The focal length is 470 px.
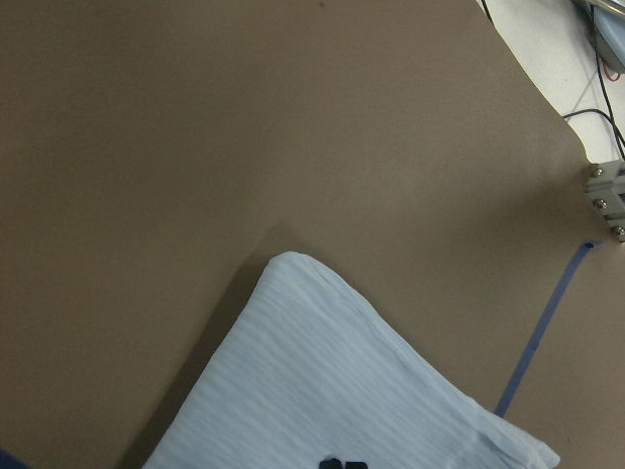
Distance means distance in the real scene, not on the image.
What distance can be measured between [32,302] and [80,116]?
0.09 meters

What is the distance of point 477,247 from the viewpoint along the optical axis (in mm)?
331

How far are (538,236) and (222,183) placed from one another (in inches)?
9.88

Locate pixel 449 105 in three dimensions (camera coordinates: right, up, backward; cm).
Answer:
(9.7, 9.1, -33.2)

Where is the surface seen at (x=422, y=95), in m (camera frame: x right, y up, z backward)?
(0.075, 0.095, -0.320)

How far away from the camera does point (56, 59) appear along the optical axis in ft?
0.71

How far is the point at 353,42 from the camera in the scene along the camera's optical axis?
298 millimetres

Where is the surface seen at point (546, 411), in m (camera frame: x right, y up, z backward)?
(0.174, -0.132, -0.349)

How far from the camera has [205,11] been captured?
0.25 metres

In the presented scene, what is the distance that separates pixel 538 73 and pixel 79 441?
0.57 meters

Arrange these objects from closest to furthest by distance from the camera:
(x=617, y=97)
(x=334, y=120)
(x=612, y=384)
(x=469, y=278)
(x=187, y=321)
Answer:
(x=187, y=321) < (x=334, y=120) < (x=469, y=278) < (x=612, y=384) < (x=617, y=97)

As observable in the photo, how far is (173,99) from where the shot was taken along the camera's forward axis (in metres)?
0.24

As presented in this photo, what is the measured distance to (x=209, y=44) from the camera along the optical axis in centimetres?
25.3

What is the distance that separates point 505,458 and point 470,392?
2.23 inches

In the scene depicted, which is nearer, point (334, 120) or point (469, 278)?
point (334, 120)

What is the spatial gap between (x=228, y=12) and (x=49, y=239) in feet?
0.50

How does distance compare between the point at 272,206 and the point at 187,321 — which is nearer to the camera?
the point at 187,321

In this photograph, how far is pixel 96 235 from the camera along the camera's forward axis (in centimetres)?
21.8

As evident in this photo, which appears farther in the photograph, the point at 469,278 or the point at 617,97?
the point at 617,97

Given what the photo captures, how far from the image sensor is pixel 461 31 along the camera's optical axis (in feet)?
1.13

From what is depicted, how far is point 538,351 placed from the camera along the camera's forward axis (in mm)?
351

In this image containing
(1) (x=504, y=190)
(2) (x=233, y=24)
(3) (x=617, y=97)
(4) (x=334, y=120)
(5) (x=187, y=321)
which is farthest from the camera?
(3) (x=617, y=97)

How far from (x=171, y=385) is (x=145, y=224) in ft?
0.26
